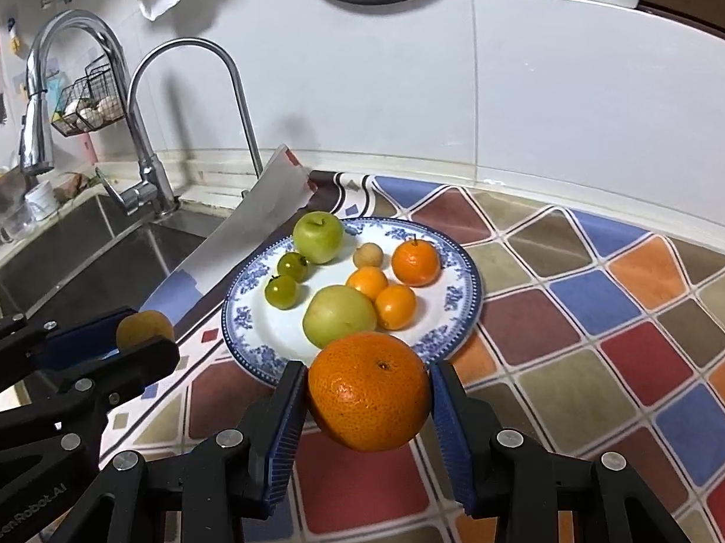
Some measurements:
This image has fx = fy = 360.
[INFO] the large orange at (x=368, y=383) width (real): 3.8 cm
[INFO] the green apple at (x=319, y=232)–the plate at (x=263, y=335) distance: 10.6 cm
[INFO] the green apple at (x=319, y=232) vs the large orange at (x=368, y=383) nearer camera: The large orange
[INFO] the green apple at (x=319, y=232) real width: 4.5 cm
